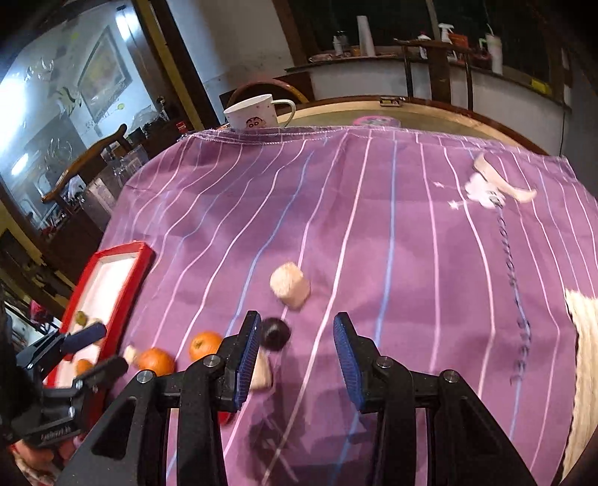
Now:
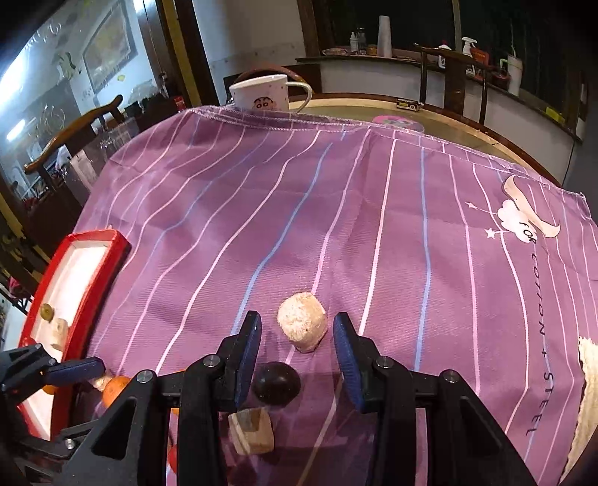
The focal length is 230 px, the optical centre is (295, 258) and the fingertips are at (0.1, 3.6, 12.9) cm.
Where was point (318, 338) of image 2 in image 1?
[303, 297]
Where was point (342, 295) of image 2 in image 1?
[320, 265]
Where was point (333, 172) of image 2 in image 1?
[316, 173]
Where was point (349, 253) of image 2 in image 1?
[324, 233]
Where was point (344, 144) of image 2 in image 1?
[325, 149]
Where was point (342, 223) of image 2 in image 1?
[320, 212]
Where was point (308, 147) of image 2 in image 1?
[297, 155]
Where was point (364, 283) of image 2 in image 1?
[336, 256]
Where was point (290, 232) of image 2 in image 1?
[282, 225]
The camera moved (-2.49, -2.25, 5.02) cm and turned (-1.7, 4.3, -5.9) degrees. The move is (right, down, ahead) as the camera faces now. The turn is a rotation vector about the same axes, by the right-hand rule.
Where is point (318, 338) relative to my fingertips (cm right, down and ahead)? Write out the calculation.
Same point in image 1: (303, 297)
Lens distortion: too large to triangulate
Depth by eye ≈ 12.8 cm
Right of the camera ≈ 1.4 cm
Down from the camera ≈ 4.7 cm
Offset = (right, down, depth) − fingertips = (1.4, 4.7, 12.8) − (0.1, 3.6, 12.9) = (1.3, 1.1, -0.1) cm
Would the fingertips close on that exact spot? yes
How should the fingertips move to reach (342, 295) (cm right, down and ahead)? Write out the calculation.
Same point in image 1: (320, 265)
Lens distortion: small
Corrected for the turn = (320, 265) rotated by (1.7, -4.3, 5.9) degrees = (302, 260)
Parallax in x = 302 − 342 = -40 px
Pixels from centre = 302 − 295 = 7 px
Depth = (focal length × move right − pixels from centre × move ahead) / parallax = (230 × (-2.49) − 7 × 5.02) / (-40) = (-572.7 − 35.14) / (-40) = -607.84 / (-40) = 15.2 cm
Right of the camera = (x − centre x) × depth / focal length = (342 − 295) × 15.2 / 230 = 3.1 cm
Down from the camera = (y − centre y) × depth / focal length = (295 − 258) × 15.2 / 230 = 2.4 cm
Offset = (right, down, depth) − fingertips = (3.1, 2.4, 15.2) − (0.1, 3.6, 12.9) = (3.0, -1.2, 2.3) cm
Would the fingertips close on that exact spot? no
